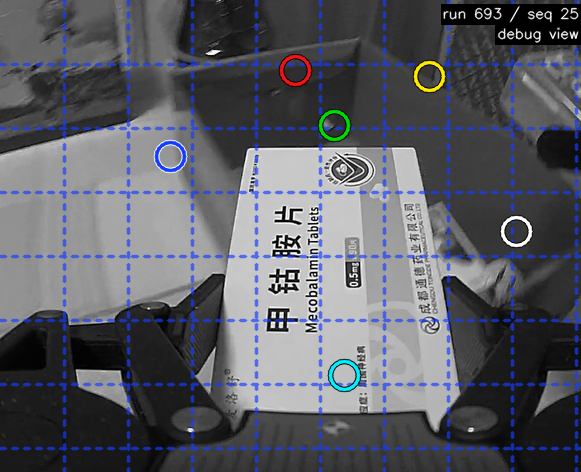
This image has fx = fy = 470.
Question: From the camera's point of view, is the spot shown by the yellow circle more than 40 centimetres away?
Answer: yes

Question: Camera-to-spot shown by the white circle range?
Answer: around 36.0 centimetres

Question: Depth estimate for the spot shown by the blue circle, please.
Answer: around 52.9 centimetres

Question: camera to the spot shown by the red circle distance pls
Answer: around 46.0 centimetres

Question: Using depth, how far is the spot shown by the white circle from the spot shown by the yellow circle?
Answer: around 75.2 centimetres

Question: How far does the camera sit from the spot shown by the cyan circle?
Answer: around 12.8 centimetres

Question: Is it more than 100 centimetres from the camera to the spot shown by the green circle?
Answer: no

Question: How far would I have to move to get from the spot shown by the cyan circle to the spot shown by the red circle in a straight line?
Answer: around 39.2 centimetres

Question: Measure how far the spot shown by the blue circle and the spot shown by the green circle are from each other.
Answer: around 19.5 centimetres

